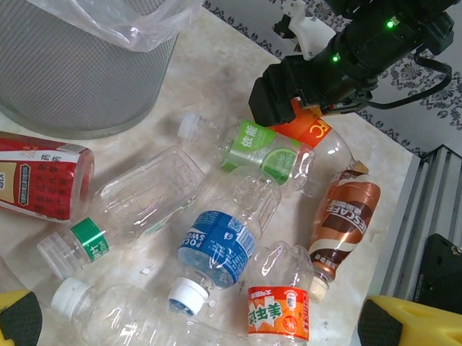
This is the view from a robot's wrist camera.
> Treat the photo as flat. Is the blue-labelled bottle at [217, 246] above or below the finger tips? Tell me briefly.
The blue-labelled bottle at [217, 246] appears above the finger tips in the photo.
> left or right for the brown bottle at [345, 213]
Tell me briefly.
Looks like right.
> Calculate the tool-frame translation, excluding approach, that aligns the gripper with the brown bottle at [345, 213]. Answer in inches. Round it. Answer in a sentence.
Move 6 inches to the right and 4 inches down.
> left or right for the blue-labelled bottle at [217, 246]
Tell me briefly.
Looks like right.
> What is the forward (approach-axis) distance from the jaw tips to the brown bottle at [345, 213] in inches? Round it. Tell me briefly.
About 9 inches, forward only.
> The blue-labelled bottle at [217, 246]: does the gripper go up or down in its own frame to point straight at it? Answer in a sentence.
Move down.
